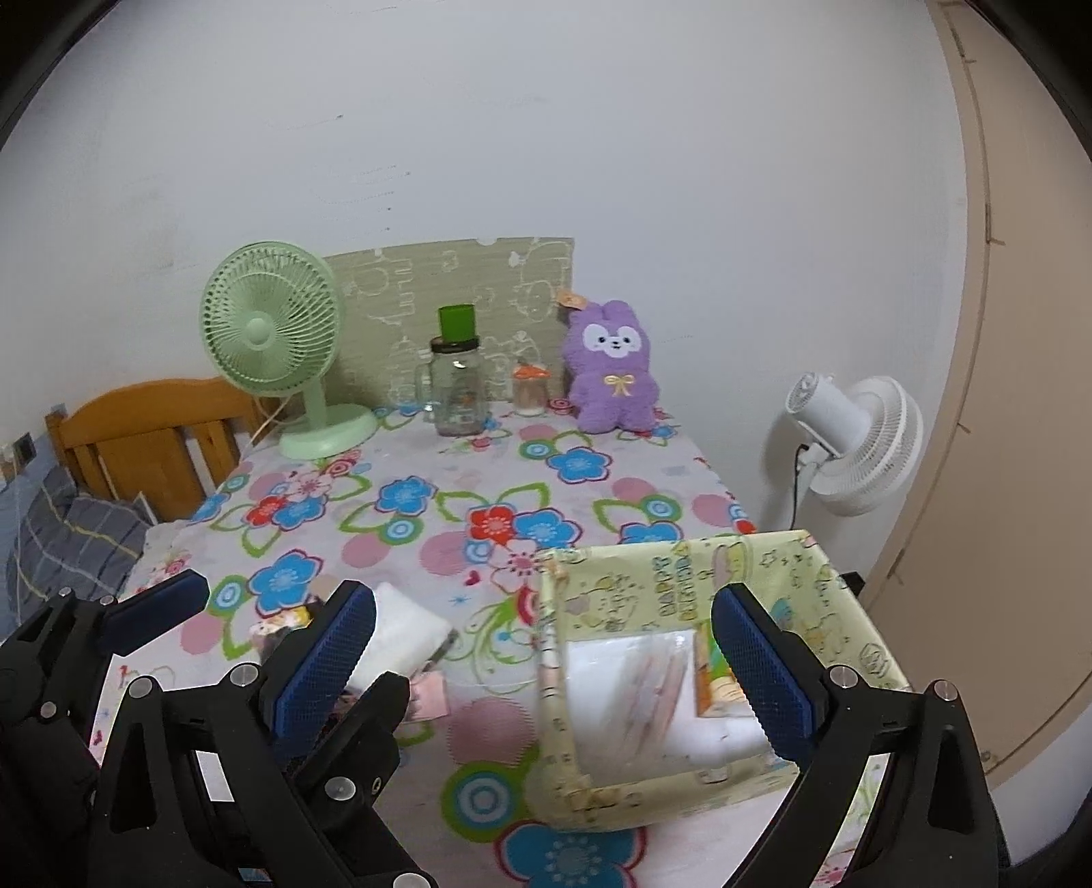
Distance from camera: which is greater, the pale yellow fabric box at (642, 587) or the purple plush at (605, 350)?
That would be the purple plush.

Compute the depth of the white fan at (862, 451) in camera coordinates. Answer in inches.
Close to 23.2 inches.

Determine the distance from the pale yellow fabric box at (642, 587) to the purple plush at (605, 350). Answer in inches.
Approximately 16.7 inches.

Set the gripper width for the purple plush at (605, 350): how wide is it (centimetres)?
Maybe 12.2 centimetres.

